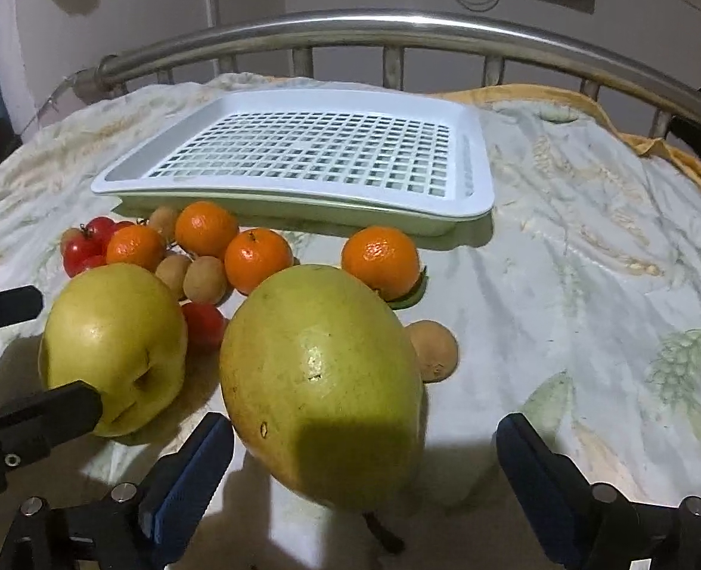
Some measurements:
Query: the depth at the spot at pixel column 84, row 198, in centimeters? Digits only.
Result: 29.6
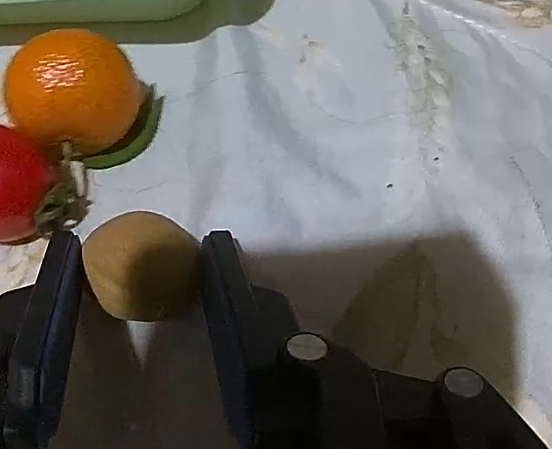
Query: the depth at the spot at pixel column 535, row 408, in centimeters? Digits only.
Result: 12.0
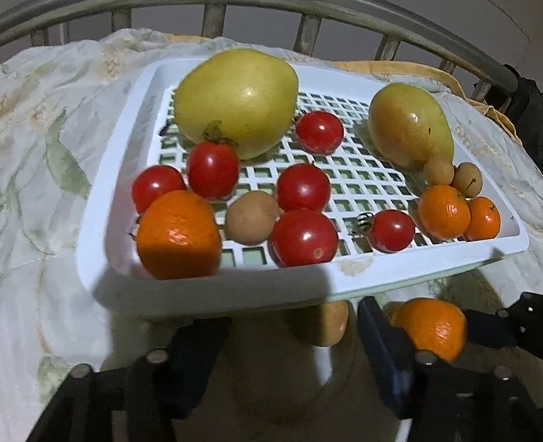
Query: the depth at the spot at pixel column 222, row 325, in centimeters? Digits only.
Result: 9.6
